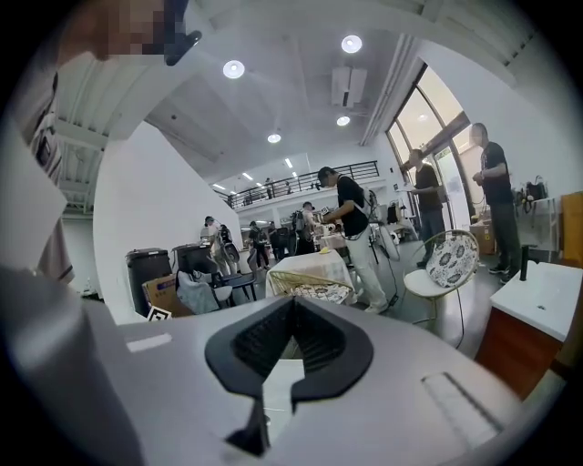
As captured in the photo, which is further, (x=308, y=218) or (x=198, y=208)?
(x=198, y=208)

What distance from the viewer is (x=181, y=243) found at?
7.428ft

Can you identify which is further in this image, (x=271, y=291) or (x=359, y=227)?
(x=359, y=227)

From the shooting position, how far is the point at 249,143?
5745mm

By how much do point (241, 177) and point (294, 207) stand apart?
3881 millimetres

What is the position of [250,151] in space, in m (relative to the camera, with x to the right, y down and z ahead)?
(-2.312, -3.934, 6.241)

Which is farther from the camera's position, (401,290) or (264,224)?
(264,224)

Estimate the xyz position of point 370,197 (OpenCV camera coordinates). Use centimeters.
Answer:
(74.1, -30.7, 124.7)

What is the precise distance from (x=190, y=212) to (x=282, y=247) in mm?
2346

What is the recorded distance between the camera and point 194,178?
115.30 inches

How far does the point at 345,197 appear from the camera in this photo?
1.249 m

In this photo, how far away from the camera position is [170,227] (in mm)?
2053

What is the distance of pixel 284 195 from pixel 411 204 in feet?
16.955

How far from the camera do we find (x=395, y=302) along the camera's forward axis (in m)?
1.169

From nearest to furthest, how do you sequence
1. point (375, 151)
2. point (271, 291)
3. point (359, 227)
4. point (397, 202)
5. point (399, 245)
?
point (271, 291), point (359, 227), point (399, 245), point (397, 202), point (375, 151)

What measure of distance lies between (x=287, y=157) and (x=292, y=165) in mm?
524

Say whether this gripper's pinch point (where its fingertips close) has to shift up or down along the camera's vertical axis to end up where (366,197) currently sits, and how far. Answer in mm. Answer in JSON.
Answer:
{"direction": "up", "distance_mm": 357}

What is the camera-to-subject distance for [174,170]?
2.268 metres

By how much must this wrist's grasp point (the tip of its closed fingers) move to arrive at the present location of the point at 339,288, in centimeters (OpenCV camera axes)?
(32.1, 37.3, 80.8)

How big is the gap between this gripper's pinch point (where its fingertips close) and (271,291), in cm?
106.6

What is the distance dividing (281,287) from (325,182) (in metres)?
1.144

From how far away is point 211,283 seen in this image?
4.744 ft

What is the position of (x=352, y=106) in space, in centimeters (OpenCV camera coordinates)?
(219.3, -466.9, 397.7)

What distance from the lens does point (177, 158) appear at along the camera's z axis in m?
2.363

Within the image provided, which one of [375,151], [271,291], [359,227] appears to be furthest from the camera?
[375,151]

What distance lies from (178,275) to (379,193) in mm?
7397

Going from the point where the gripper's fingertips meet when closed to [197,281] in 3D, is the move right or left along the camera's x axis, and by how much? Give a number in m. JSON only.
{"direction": "left", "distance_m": 1.098}
